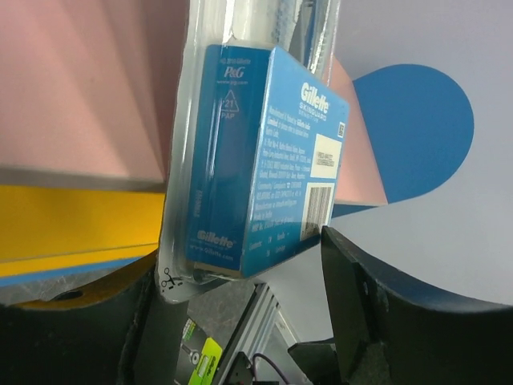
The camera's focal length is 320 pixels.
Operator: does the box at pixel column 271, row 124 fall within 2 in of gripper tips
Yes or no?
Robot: No
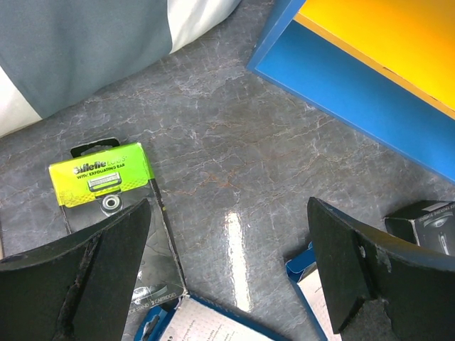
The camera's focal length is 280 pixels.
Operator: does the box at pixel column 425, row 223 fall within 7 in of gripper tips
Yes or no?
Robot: No
